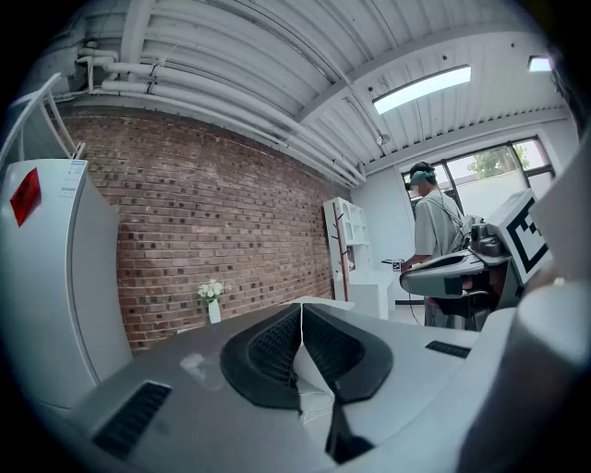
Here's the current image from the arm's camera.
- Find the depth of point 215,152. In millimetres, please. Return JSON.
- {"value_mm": 1041}
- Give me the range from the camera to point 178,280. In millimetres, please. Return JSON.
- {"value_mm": 739}
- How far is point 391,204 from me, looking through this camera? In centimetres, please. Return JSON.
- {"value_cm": 225.8}
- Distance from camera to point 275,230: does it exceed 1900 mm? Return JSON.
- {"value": false}
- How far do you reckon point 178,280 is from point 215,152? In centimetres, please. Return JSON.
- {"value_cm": 108.8}
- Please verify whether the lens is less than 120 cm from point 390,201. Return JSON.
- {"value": false}
